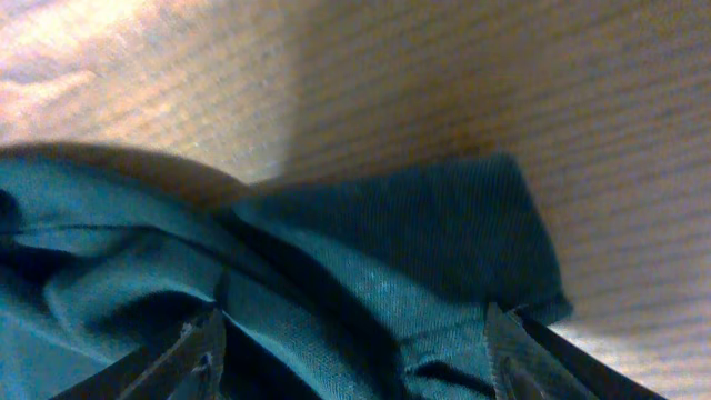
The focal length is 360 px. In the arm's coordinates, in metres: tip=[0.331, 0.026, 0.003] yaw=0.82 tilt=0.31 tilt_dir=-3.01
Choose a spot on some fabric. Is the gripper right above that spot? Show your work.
Fabric: at (351, 271)
Going straight down, the gripper lands at: (361, 308)
Gap right in the image ≈ -0.002 m
Gap up in the image ≈ 0.011 m
Image right, in the arm's axes = (cos(yaw), sin(yaw)) = (cos(0.82), sin(0.82)) = (0.682, 0.731)
Image up, in the arm's axes = (-sin(yaw), cos(yaw)) = (-0.731, 0.682)
Move = gap right · image right + gap up · image up = -0.002 · (0.682, 0.731) + 0.011 · (-0.731, 0.682) = (-0.009, 0.006) m
Target = tip + move = (0.331, 0.026) + (-0.009, 0.006) = (0.322, 0.032) m
Distance to move = √((-0.009)² + 0.006²) = 0.011 m
Lined up (within 0.02 m)? 0.011 < 0.02, so yes
